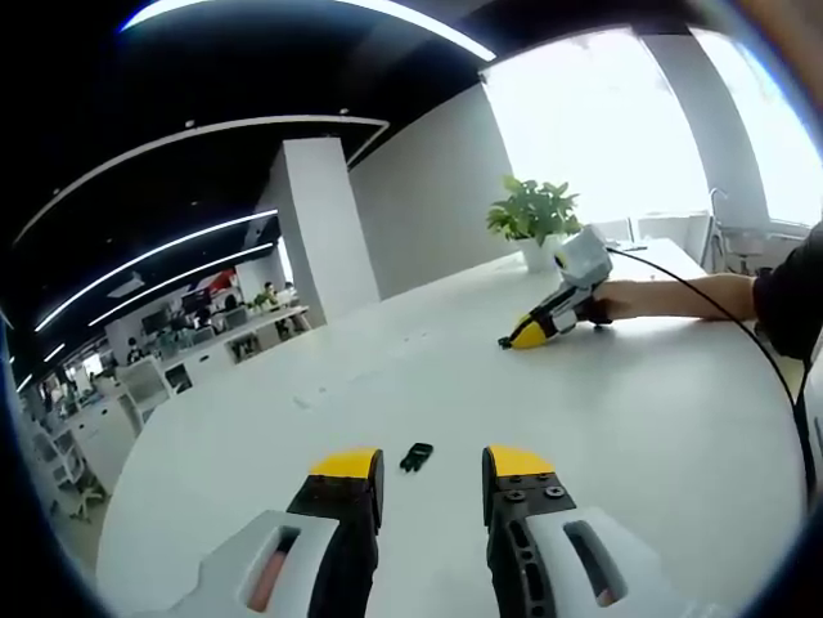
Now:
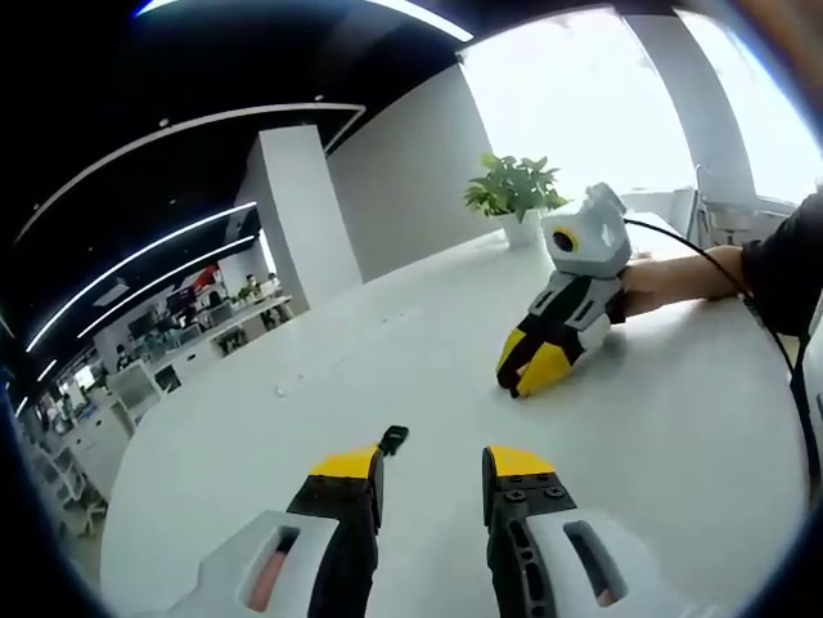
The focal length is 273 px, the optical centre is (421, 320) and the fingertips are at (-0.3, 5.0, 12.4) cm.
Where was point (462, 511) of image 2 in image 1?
[466, 517]
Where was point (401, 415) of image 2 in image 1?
[424, 432]
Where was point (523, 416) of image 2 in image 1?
[536, 427]
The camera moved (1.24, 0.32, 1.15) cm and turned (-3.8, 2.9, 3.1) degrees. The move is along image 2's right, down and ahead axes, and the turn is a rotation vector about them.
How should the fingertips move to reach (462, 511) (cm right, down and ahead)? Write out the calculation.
In image 1: (466, 517)
Lens distortion: too large to triangulate
Depth by eye ~ 13.3 cm
Right of the camera ~ 2.4 cm
Down from the camera ~ 11.5 cm
Offset = (right, down, depth) - fingertips = (2.4, 11.5, 13.3) - (-0.3, 5.0, 12.4) = (2.7, 6.5, 0.9) cm
Between the fingers? no
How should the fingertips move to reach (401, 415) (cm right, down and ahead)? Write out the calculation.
In image 1: (424, 432)
Lens distortion: too large to triangulate
Depth by eye ~ 24.2 cm
Right of the camera ~ -1.8 cm
Down from the camera ~ 8.8 cm
Offset = (right, down, depth) - fingertips = (-1.8, 8.8, 24.2) - (-0.3, 5.0, 12.4) = (-1.5, 3.8, 11.8) cm
Between the fingers? no
